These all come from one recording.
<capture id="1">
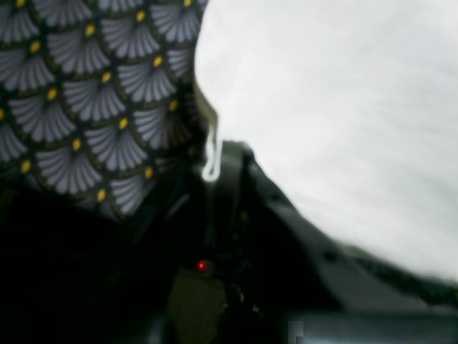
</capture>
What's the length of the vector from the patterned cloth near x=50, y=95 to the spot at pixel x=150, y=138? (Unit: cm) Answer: 5.7 centimetres
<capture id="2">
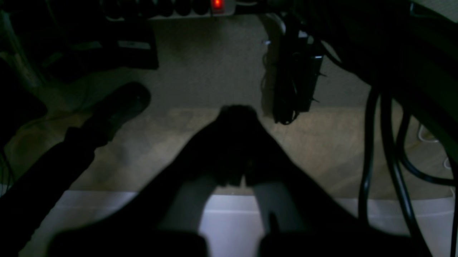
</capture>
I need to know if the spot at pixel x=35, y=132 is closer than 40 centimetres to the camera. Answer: no
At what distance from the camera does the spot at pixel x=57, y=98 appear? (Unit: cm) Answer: 75.3 centimetres
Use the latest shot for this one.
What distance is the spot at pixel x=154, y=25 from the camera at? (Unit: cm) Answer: 55.4 centimetres
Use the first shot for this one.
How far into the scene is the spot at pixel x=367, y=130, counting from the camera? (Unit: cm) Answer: 14.9 centimetres
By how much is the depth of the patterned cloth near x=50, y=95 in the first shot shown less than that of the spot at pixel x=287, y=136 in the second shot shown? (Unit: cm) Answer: 69.7 centimetres
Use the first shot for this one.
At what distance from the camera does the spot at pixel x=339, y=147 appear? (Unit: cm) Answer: 14.5 centimetres
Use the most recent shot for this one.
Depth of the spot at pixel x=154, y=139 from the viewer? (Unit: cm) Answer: 86.1 centimetres
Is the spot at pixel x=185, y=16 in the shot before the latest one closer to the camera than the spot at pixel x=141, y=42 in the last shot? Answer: yes
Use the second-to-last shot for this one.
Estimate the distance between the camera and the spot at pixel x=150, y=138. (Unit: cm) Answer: 14.1 centimetres
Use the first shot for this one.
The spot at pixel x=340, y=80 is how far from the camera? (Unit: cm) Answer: 15.2 centimetres
